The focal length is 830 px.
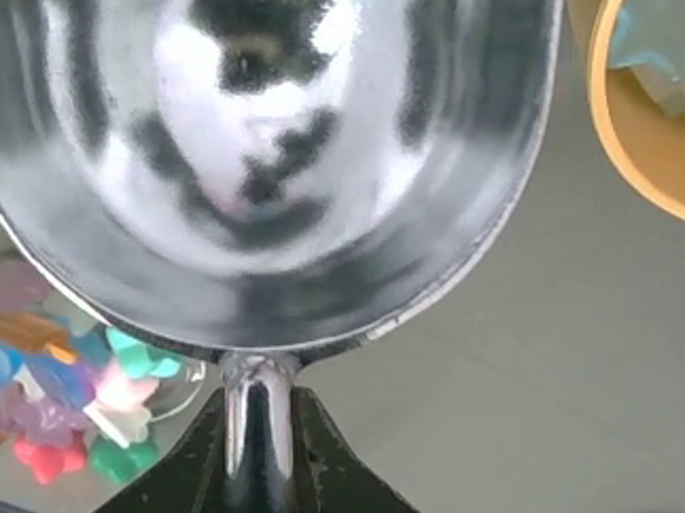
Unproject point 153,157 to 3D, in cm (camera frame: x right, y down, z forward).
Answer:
(-2.2, -1.1, 9.5)

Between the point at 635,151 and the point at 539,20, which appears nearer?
the point at 539,20

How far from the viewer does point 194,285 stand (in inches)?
3.89

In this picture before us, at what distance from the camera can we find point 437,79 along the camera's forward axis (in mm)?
97

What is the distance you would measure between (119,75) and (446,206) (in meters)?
0.041

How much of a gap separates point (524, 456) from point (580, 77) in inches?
5.55

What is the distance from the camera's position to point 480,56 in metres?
0.096

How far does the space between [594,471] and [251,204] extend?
22.0cm

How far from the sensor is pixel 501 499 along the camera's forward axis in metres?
0.295

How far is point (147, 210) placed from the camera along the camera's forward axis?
0.097 metres

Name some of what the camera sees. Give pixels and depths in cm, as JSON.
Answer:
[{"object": "metal scoop", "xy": [247, 51], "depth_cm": 9.4}]

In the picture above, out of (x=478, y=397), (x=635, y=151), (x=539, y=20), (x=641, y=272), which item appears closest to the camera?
(x=539, y=20)

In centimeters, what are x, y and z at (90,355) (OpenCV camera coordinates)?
(-6.7, 2.6, 21.7)

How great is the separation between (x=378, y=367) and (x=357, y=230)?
0.155m

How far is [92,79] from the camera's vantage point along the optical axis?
0.093 m

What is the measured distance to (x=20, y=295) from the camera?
21.7 cm

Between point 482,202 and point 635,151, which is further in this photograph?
point 635,151

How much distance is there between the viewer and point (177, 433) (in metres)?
0.275
